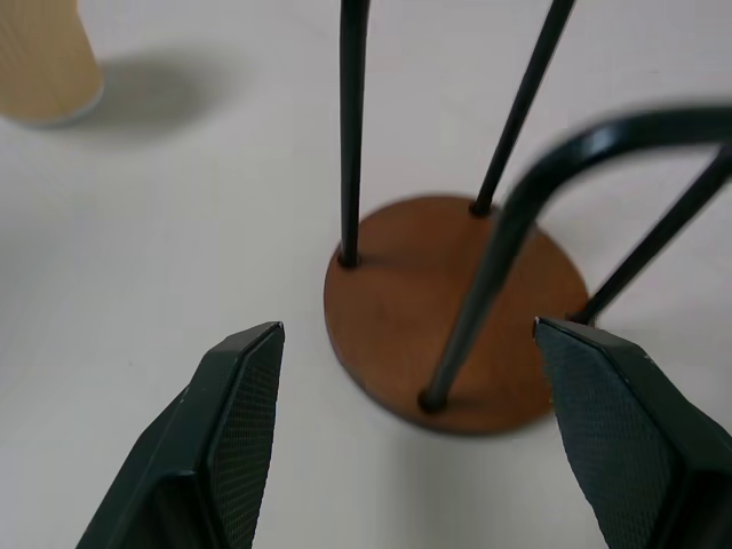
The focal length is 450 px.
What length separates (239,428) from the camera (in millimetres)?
70

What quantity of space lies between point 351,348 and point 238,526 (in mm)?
98

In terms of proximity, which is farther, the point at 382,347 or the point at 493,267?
the point at 382,347

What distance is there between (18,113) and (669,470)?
0.928ft

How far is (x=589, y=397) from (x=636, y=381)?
1.1 centimetres

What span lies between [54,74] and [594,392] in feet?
0.84

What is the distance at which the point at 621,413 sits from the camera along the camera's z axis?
0.07 metres

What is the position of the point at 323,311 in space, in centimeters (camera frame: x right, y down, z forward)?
(-1.5, 1.4, 17.5)

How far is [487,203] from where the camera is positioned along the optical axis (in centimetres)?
19.0

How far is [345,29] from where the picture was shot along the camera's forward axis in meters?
0.10

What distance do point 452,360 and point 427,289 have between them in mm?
58

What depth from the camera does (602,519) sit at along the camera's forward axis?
0.244ft

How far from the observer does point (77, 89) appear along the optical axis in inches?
8.73

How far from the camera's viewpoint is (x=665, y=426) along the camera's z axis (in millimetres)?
63

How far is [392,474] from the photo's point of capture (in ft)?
0.47

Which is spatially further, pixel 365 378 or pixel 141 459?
pixel 365 378

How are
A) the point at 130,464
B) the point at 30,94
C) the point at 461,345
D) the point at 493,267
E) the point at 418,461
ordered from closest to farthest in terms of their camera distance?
the point at 130,464
the point at 493,267
the point at 461,345
the point at 418,461
the point at 30,94

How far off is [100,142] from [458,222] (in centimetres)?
17.4

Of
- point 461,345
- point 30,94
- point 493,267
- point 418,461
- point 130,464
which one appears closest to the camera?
point 130,464

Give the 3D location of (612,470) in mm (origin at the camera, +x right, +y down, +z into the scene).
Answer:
(41, 32, 72)

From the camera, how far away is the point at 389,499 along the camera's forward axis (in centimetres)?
13.9

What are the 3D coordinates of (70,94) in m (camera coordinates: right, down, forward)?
(-0.144, -0.089, 0.221)

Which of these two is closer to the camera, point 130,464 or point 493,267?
point 130,464
